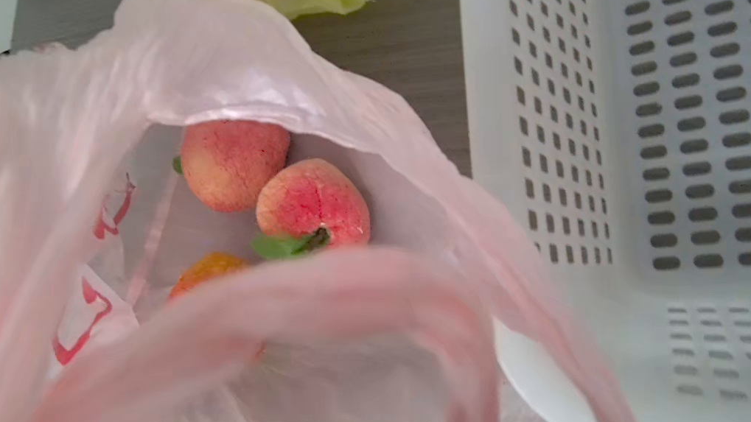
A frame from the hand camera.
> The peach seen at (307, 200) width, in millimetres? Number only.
37
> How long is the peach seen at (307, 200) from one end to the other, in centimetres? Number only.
5.7
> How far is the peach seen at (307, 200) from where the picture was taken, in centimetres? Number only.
25.7
